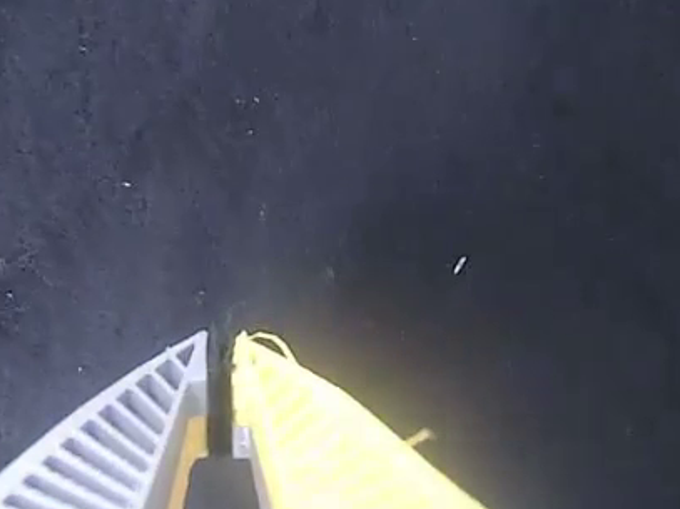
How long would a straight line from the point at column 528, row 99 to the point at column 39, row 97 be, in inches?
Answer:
About 4.3 inches
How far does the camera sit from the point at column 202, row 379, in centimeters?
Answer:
About 11.9 centimeters
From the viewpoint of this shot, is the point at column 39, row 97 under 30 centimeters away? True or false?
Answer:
True
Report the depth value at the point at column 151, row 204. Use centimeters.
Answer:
About 16.6 centimeters
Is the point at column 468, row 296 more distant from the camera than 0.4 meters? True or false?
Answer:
False
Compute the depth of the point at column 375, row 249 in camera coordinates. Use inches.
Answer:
About 6.9 inches
